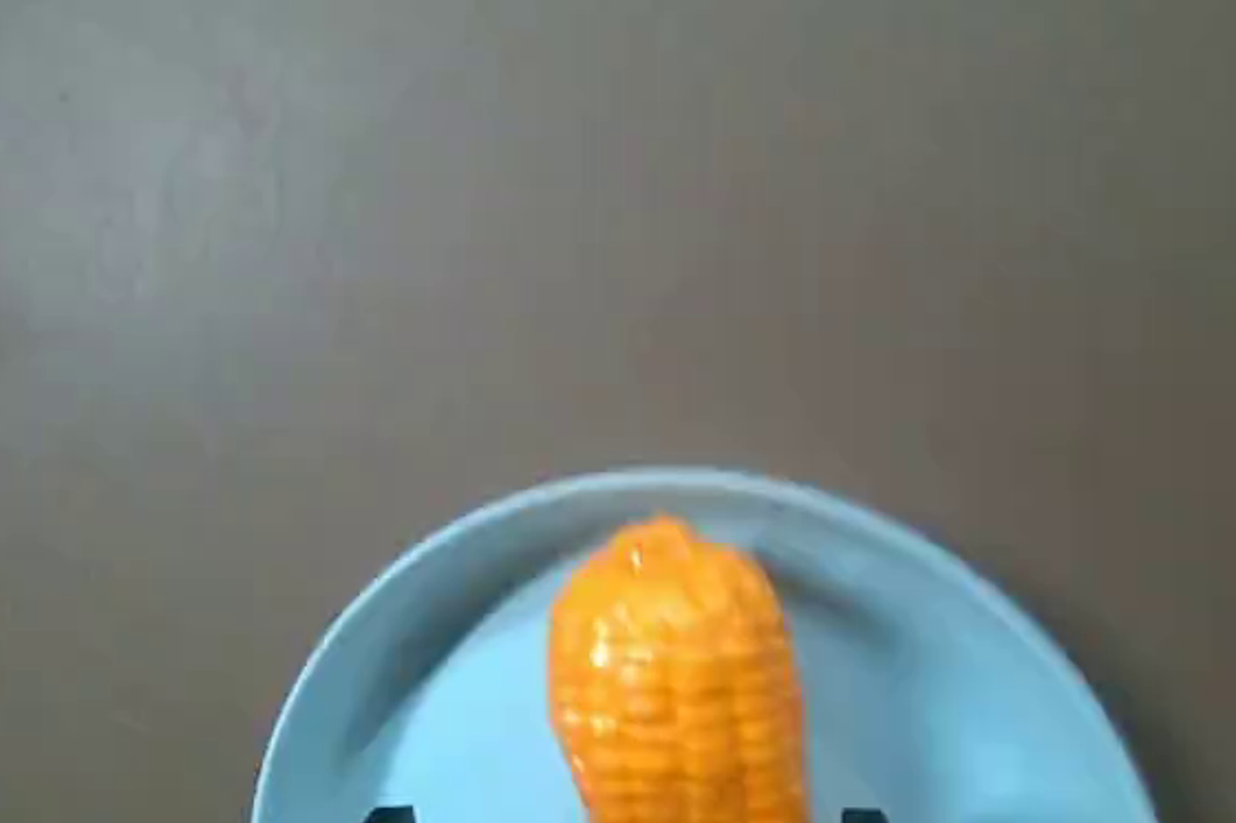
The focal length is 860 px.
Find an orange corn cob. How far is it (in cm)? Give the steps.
Position in the image: (674, 689)
Endpoints: (586, 801), (801, 779)
Apparent size = sqrt((801 - 586)^2 + (801 - 779)^2) = 216 px
Physical size ≈ 3.6 cm
Distance = focal length * physical size / apparent size = 860 * 3.6 / 216 = 14.3 cm
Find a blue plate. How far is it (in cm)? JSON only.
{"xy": [950, 718], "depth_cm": 16.9}
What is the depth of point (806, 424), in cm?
17.2
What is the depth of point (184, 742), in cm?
20.3
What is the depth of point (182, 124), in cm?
18.8
